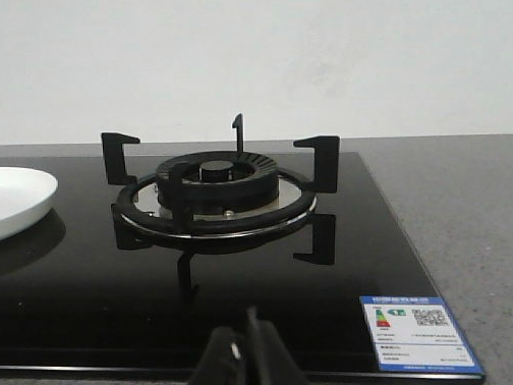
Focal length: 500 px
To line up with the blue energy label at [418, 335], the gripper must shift right.
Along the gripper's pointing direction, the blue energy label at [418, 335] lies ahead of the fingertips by 0.122m.
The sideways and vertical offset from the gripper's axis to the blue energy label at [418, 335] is 0.089m right and 0.070m down.
